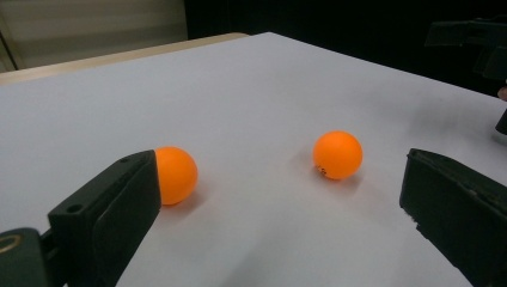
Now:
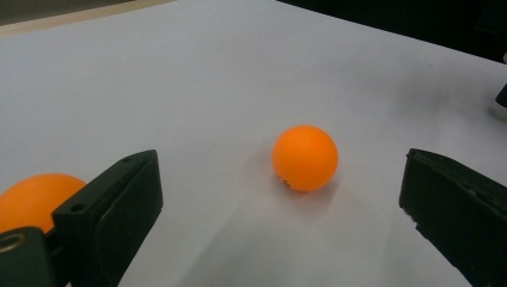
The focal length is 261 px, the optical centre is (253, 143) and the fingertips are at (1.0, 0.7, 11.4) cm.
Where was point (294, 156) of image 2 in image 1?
[331, 150]
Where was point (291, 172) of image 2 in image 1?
[327, 162]
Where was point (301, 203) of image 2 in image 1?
[334, 189]
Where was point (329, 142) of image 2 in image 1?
[357, 144]
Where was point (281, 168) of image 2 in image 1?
[320, 159]
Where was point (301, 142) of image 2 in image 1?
[336, 141]
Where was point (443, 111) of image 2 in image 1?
[451, 134]
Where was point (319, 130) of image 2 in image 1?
[350, 135]
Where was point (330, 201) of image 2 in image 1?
[356, 189]
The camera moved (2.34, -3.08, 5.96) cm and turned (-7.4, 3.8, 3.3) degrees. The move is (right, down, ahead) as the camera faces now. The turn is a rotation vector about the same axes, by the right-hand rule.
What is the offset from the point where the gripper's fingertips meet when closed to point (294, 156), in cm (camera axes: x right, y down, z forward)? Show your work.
In image 1: (331, 150)
Lens distortion: small
Corrected for the turn = (331, 150) rotated by (7.4, -3.8, -3.3) degrees = (312, 112)
Parallax in y = 112 − 156 = -44 px
Pixels from centre = 112 − 143 = -31 px
Depth = (focal length × move down − pixels from centre × move ahead) ÷ parallax = (261 × (-3.08) − (-31) × 5.96) ÷ (-44) = (-803.88 − (-184.76)) ÷ (-44) = -619.12 ÷ (-44) = 14.1 cm
Right of the camera = (x − centre x) × depth ÷ focal length = (294 − 253) × 14.1 ÷ 261 = 2.2 cm
Down from the camera = (y − centre y) × depth ÷ focal length = (156 − 143) × 14.1 ÷ 261 = 0.7 cm
From the fingertips = (right, down, depth) − fingertips = (2.2, 0.7, 14.1) − (1.0, 0.7, 11.4) = (1.2, 0.0, 2.7) cm
Between the fingers? no
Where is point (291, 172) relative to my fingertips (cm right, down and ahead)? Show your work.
In image 1: (327, 162)
Lens distortion: small
Corrected for the turn = (327, 162) rotated by (7.4, -3.8, -3.3) degrees = (309, 124)
Parallax in y = 124 − 172 = -48 px
Pixels from centre = 124 − 143 = -19 px
Depth = (focal length × move down − pixels from centre × move ahead) ÷ parallax = (261 × (-3.08) − (-19) × 5.96) ÷ (-48) = (-803.88 − (-113.24)) ÷ (-48) = -690.64 ÷ (-48) = 14.4 cm
Right of the camera = (x − centre x) × depth ÷ focal length = (291 − 253) × 14.4 ÷ 261 = 2.1 cm
Down from the camera = (y − centre y) × depth ÷ focal length = (172 − 143) × 14.4 ÷ 261 = 1.6 cm
From the fingertips = (right, down, depth) − fingertips = (2.1, 1.6, 14.4) − (1.0, 0.7, 11.4) = (1.1, 0.9, 3.0) cm
Between the fingers? no
